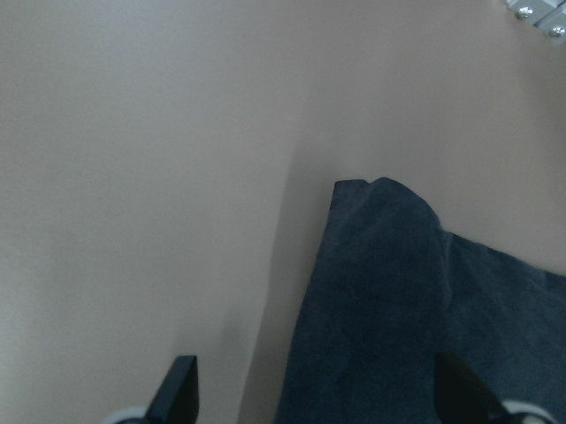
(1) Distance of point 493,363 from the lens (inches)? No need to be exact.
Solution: It's 9 inches away.
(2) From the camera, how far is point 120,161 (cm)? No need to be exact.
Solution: It's 21 centimeters away.
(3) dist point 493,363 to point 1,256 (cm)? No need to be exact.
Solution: roughly 26 centimeters
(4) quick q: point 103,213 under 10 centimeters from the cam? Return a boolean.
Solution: false
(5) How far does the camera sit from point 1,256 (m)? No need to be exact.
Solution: Close to 0.18 meters.
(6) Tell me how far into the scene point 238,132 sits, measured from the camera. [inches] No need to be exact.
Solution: Point 238,132 sits about 9 inches away.
